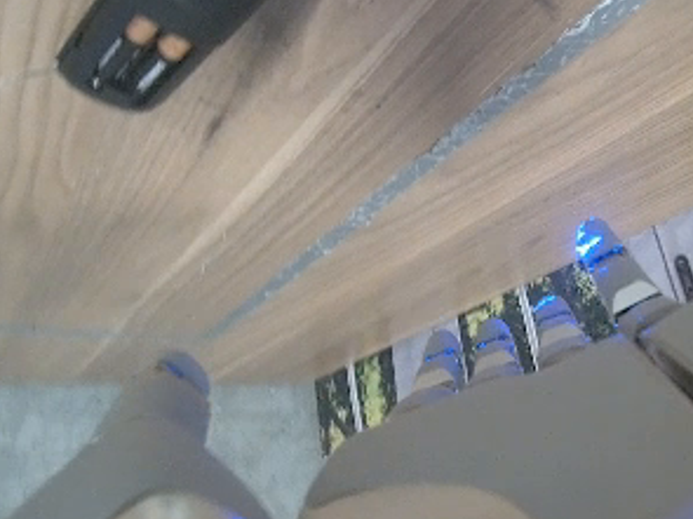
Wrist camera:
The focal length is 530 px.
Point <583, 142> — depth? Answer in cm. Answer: 33 centimeters.
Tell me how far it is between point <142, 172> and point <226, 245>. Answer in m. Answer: 0.11 meters.
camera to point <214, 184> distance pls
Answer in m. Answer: 0.36 meters.
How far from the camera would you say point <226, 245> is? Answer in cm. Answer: 44 centimeters.
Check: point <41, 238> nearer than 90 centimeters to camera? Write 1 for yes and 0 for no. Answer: 1
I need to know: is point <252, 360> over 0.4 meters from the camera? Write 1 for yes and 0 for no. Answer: 1
